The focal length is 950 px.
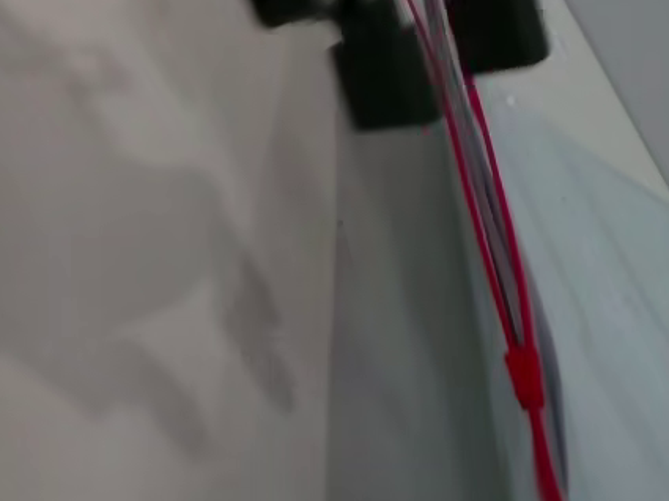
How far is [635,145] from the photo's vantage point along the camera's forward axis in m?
0.47

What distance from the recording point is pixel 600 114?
1.518ft

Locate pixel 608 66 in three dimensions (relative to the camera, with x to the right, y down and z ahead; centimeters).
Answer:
(14.1, -9.4, 48.5)

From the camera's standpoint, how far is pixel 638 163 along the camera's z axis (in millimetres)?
458

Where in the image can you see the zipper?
(476, 204)

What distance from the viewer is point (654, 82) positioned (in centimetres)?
46.5

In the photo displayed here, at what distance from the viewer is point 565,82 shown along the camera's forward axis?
45.8 centimetres

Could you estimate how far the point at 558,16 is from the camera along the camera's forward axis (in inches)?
19.30

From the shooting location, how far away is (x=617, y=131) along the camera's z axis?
0.46 meters

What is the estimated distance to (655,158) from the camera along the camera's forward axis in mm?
467
